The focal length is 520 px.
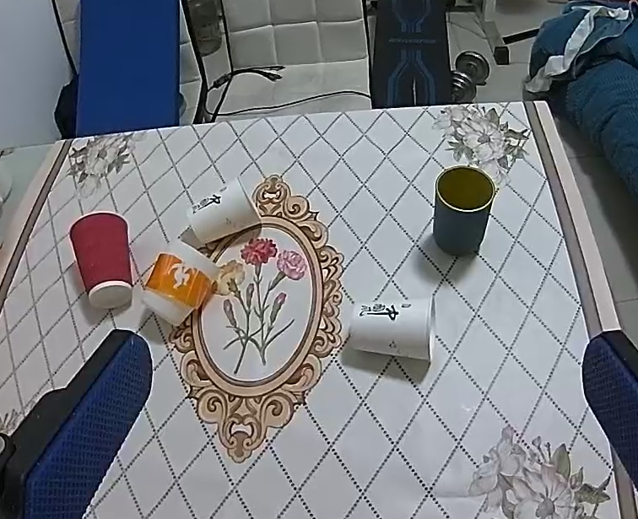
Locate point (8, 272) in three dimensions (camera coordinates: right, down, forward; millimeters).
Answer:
(-497, 37, 730)

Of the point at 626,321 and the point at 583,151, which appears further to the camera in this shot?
the point at 583,151

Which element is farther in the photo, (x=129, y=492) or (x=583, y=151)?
(x=583, y=151)

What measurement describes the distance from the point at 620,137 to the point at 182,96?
4.252 feet

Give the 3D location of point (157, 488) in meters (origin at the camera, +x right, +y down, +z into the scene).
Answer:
(-0.185, 0.263, 0.534)

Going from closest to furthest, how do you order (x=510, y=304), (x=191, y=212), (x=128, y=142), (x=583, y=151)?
(x=510, y=304) < (x=191, y=212) < (x=128, y=142) < (x=583, y=151)

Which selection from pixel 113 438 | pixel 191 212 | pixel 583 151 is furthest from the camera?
pixel 583 151

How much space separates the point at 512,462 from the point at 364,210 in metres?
0.39

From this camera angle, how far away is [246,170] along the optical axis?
791 mm

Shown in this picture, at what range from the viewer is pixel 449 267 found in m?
0.65

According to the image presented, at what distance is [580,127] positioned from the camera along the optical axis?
1.56 metres

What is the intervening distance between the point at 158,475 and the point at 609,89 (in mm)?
1602

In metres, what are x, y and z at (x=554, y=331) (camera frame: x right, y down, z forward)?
(0.282, 0.094, 0.583)

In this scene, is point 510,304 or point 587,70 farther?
point 587,70

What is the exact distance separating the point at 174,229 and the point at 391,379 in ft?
1.23

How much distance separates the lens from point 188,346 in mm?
634

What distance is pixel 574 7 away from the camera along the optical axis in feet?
5.33

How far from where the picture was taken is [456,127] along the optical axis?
31.26 inches

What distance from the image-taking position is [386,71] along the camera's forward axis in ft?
5.90

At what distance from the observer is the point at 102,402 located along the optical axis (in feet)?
0.32

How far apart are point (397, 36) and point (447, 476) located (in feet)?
5.79

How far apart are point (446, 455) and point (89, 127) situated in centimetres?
117.7

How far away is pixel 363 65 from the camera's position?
1.40m
